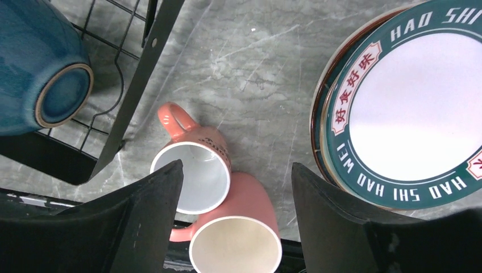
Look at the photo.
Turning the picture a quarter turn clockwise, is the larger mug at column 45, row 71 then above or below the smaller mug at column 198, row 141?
above
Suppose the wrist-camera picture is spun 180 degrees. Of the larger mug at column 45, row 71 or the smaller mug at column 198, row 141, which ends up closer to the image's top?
the smaller mug
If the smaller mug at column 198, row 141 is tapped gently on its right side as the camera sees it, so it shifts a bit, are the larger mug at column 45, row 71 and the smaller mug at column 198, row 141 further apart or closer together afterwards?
closer together
